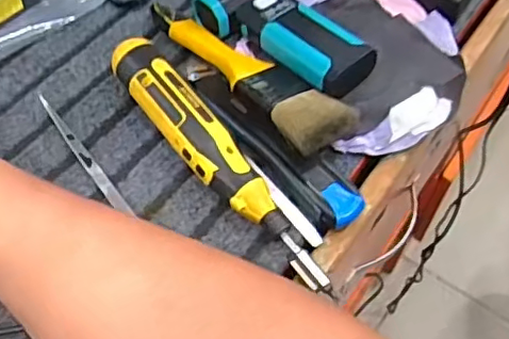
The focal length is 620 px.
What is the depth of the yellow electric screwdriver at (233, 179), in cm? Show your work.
Opposite edges: (121, 42), (325, 291)
Actual span across the line of sight: about 20.9 cm
Span in the image = sqrt((325 - 121)^2 + (291 - 42)^2) = 322 px
Depth = focal length * actual span / span in the image = 620 * 20.9 / 322 = 40.2 cm
